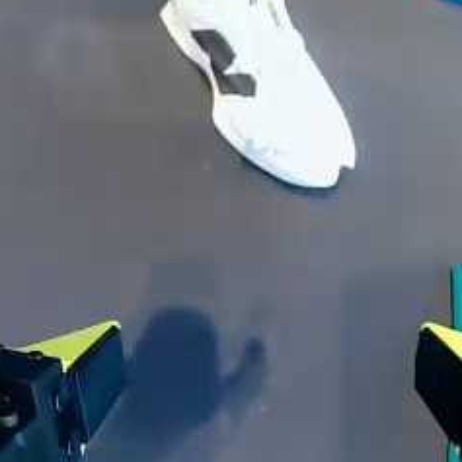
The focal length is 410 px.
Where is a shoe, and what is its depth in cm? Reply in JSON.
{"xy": [277, 112], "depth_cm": 39.8}
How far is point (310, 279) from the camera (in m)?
0.414
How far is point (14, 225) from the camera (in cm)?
36.5
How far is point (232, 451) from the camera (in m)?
0.354
